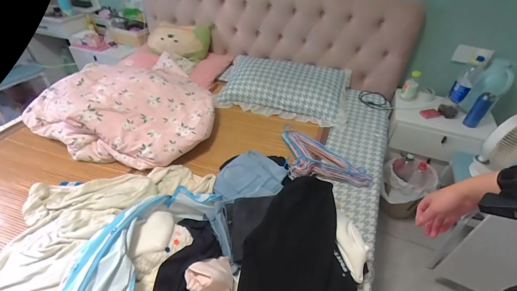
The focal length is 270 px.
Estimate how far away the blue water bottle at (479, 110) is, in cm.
133.4
